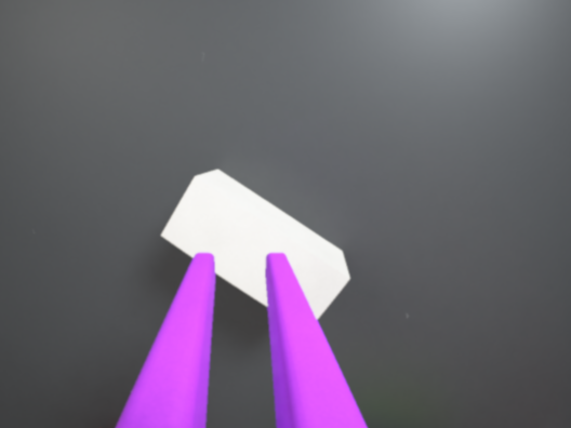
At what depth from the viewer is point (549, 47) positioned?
0.155 metres

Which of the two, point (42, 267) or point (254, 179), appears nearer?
point (254, 179)

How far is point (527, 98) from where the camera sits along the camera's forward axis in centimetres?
16.2

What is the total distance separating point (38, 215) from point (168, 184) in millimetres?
98

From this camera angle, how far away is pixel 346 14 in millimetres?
161

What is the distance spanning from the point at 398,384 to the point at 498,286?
0.272 feet

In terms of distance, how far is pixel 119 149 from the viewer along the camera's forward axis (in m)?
0.182

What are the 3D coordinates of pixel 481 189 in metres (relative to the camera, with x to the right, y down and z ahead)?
(0.106, -0.012, 0.174)

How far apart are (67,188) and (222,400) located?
16.6 centimetres

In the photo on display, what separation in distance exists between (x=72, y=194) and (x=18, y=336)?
14.0 centimetres

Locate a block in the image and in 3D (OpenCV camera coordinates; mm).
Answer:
(250, 236), at (-14, 9, 146)

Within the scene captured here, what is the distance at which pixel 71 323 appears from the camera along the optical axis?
8.16 inches

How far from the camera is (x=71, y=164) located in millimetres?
185

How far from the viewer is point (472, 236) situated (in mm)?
179

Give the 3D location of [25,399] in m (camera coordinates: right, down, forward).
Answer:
(-0.225, 0.172, 0.231)

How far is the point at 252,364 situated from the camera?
202 mm
